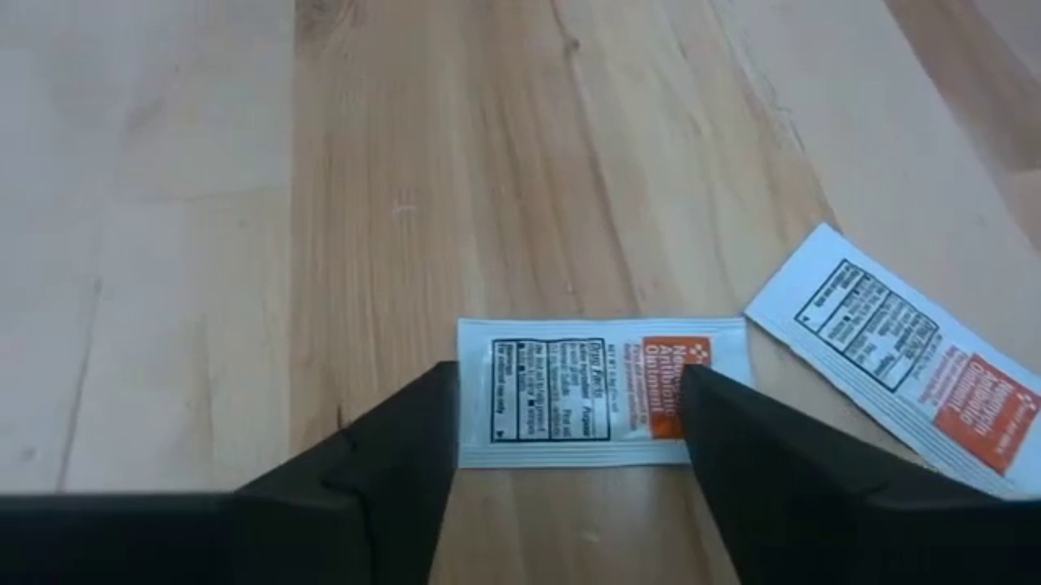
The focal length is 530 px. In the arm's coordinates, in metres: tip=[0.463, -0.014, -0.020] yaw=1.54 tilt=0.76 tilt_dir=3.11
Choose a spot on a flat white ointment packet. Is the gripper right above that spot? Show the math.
Flat white ointment packet: at (601, 390)
Where the gripper would land: (572, 383)
Gap right in the image ≈ 0.005 m
Gap up in the image ≈ -0.003 m
Image right, in the arm's axes = (cos(yaw), sin(yaw)) = (cos(1.54), sin(1.54)) = (0.031, 1.000)
Image up, in the arm's axes = (-sin(yaw), cos(yaw)) = (-1.000, 0.031)
Move = gap right × image right + gap up × image up = 0.005 × (0.031, 1.000) + (-0.003) × (-1.000, 0.031) = (0.003, 0.005) m
Target = tip + move = (0.463, -0.014) + (0.003, 0.005) = (0.466, -0.009) m
Length of the move = √(0.003² + 0.005²) = 0.006 m
Lined up (within 0.02 m)? 0.006 < 0.02, so yes
